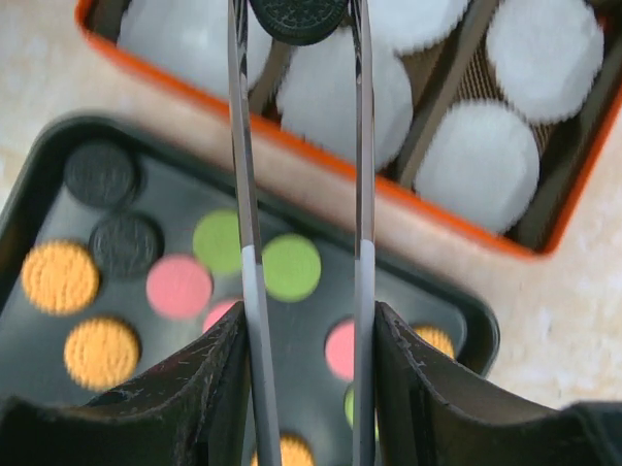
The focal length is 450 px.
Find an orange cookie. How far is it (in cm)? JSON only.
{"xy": [60, 270], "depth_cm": 29.5}
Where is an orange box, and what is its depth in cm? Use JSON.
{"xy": [266, 129], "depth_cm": 26.3}
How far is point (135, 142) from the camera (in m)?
0.291
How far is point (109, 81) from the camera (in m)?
0.299
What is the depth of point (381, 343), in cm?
11.4
